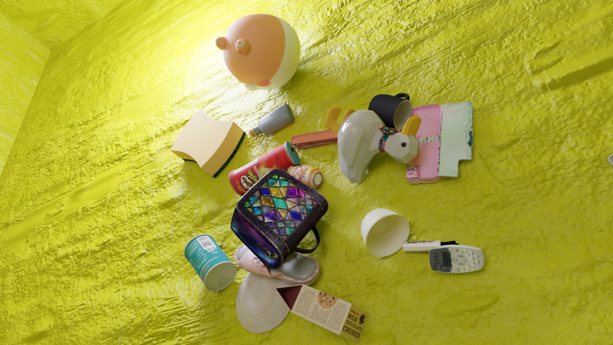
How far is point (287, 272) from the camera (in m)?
1.148
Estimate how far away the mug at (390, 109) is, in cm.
122.9
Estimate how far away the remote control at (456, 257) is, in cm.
95.1
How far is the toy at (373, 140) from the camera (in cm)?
116.5
